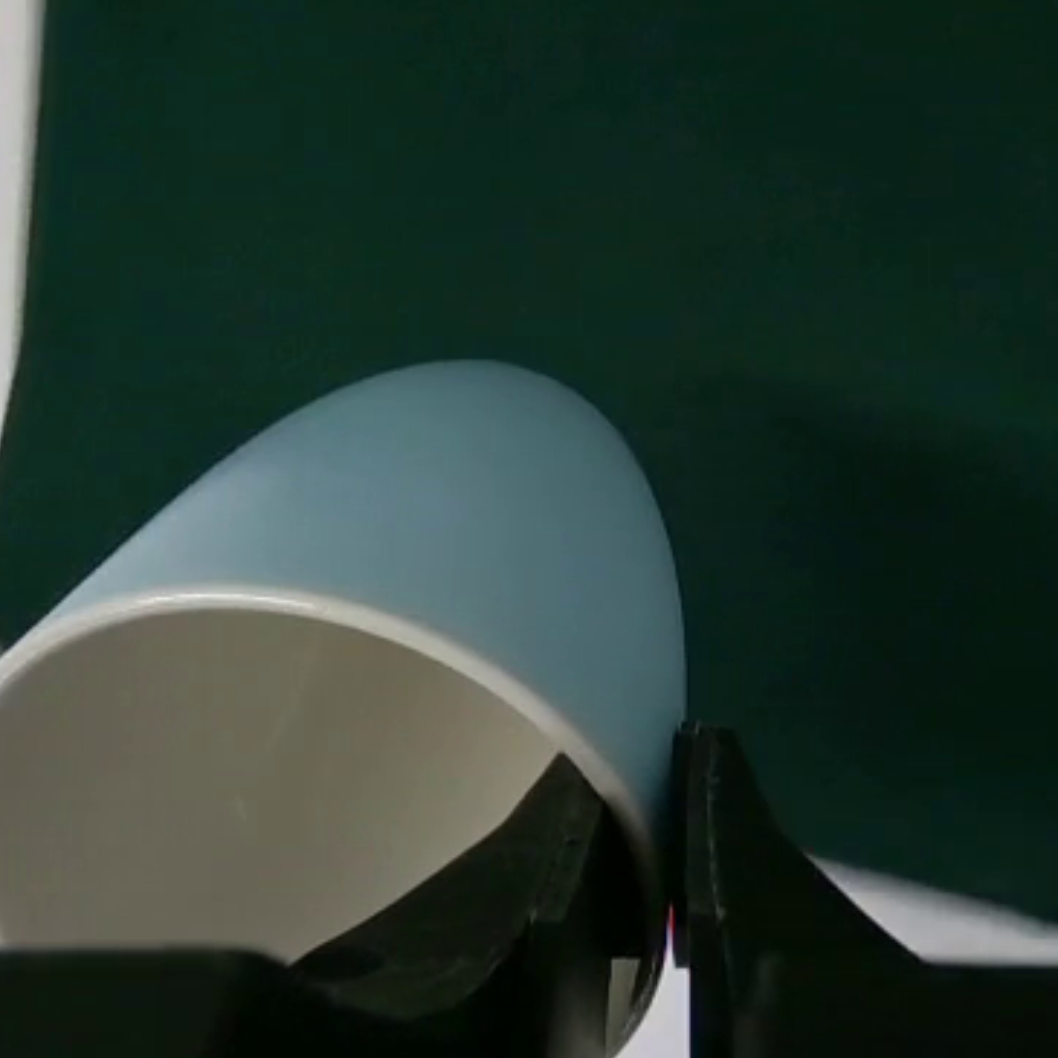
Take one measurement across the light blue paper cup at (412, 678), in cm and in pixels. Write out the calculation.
Physical span ≈ 6.9 cm
Endpoints: (48, 619), (677, 722)
Span in pixels = √((677 - 48)² + (722 - 619)²) = 637 px
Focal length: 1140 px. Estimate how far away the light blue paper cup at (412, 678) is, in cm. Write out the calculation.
Depth = focal length · physical span / span in pixels = 1140 · 6.9 / 637 = 12.3 cm
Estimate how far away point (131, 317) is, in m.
0.374
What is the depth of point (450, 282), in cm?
35.7
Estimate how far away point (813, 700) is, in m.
0.358
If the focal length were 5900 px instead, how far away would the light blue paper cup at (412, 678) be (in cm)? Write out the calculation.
Depth = focal length · physical span / span in pixels = 5900 · 6.9 / 637 = 63.9 cm
